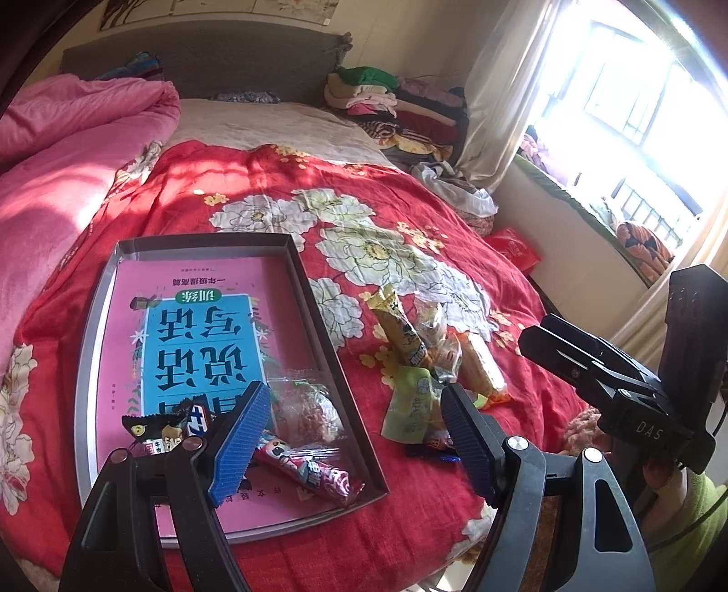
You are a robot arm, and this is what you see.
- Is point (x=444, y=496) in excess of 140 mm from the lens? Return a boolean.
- True
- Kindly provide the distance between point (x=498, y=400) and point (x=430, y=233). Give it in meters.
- 0.352 m
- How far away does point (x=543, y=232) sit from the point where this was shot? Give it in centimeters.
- 140.5 cm
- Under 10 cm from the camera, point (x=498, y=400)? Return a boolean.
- False
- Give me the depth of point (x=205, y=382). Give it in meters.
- 0.208 m
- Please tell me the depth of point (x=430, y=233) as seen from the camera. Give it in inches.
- 20.6 in
